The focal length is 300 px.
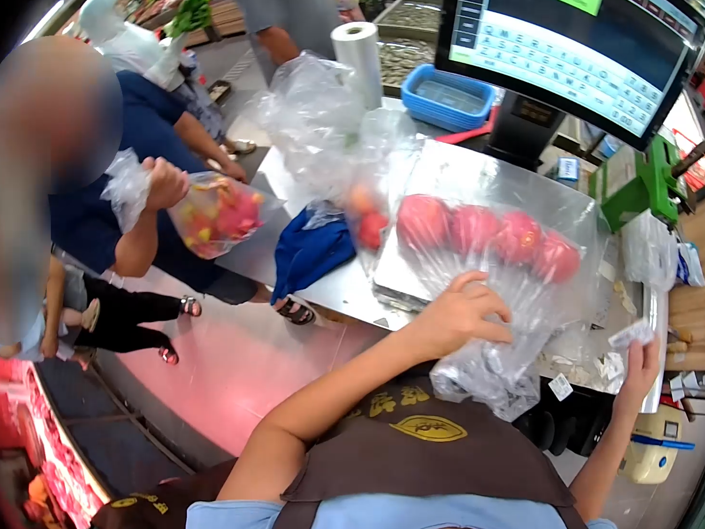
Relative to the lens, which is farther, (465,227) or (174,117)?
(174,117)

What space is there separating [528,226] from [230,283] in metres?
0.79

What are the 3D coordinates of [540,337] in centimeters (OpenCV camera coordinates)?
(23.0, 9.0, 30.2)

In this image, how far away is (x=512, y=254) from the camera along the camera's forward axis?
34.3 centimetres

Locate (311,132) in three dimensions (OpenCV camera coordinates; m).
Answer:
(-0.074, -0.219, 0.456)

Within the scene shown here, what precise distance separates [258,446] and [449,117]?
725mm

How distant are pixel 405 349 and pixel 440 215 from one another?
180 mm

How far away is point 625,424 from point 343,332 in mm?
1246

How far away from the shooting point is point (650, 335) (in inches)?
7.67

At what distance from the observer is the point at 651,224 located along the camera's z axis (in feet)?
1.46

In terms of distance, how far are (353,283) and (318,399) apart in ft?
1.04

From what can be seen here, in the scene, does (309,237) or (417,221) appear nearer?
(417,221)

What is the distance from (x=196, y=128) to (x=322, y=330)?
3.430 ft

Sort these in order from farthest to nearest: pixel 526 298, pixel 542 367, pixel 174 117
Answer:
pixel 174 117
pixel 542 367
pixel 526 298

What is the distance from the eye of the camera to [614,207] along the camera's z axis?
42.6 cm

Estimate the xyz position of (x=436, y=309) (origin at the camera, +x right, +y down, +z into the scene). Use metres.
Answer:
(0.100, 0.054, 0.338)

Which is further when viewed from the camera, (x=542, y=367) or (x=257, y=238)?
(x=257, y=238)

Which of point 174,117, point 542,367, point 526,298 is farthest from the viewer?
point 174,117

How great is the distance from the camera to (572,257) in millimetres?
334

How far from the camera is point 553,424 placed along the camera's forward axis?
0.76m

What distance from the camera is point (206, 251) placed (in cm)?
54.2

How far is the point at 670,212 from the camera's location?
0.25 meters

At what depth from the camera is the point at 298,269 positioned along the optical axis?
0.59 meters
